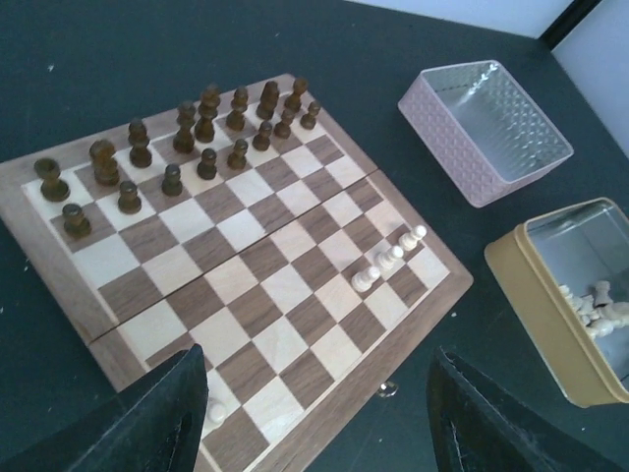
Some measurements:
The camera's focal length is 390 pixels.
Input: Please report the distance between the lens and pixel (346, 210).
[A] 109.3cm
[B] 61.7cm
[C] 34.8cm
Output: [C]
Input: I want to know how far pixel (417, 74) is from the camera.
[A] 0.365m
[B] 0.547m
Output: [B]
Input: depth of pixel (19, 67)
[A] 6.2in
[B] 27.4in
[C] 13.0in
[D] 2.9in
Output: [C]
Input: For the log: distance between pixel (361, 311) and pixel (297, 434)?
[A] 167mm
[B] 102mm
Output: [B]
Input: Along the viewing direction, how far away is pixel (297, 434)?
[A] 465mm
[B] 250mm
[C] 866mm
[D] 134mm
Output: [B]
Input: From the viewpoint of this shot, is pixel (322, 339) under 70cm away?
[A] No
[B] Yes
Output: [B]
